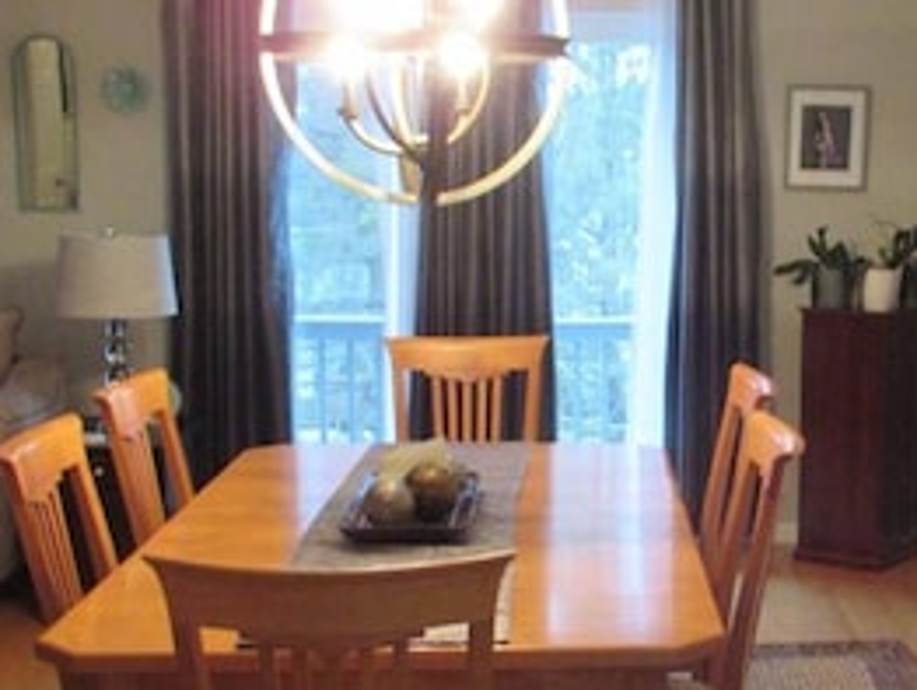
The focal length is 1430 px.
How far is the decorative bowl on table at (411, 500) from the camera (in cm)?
254.5
